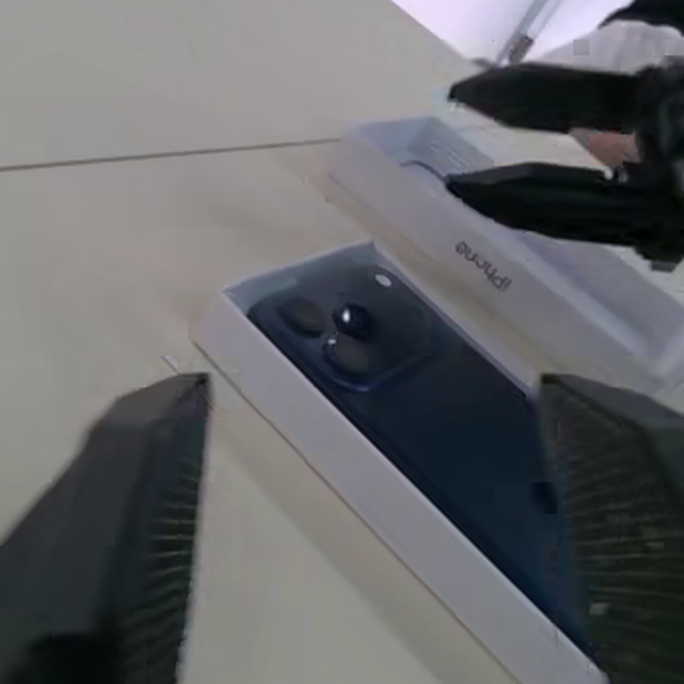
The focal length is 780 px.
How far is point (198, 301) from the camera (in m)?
0.266
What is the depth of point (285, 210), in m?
0.346
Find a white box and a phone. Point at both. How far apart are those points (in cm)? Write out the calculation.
White box: at (592, 309), depth ≈ 37.3 cm
Phone: at (420, 372), depth ≈ 25.1 cm
Difference in the image plane ≈ 10.4 cm
Depth difference = 37.3 − 25.1 = 12.2 cm
Total distance = √(difference in the image plane² + depth difference²) = √(10.4² + 12.2²) = 16.0 cm
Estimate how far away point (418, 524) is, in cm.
21.1
